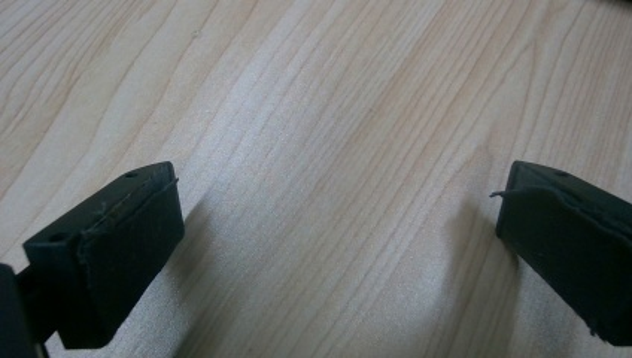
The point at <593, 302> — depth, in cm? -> The depth is 6.1 centimeters.
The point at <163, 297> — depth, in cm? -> The depth is 9.0 centimeters.
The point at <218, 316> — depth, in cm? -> The depth is 8.8 centimeters.
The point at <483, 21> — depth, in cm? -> The depth is 12.9 centimeters.
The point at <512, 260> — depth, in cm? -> The depth is 9.3 centimeters.
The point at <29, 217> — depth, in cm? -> The depth is 9.9 centimeters.
